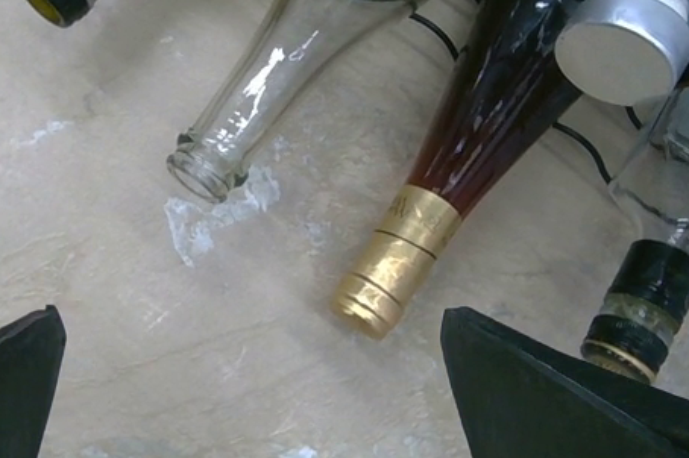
gripper aperture needed for the silver cap located at (622,46)?
Answer: ~32 mm
Which is closer to the camera if you compare the wine bottle located at (507,97) and the silver cap located at (622,46)?
Answer: the silver cap
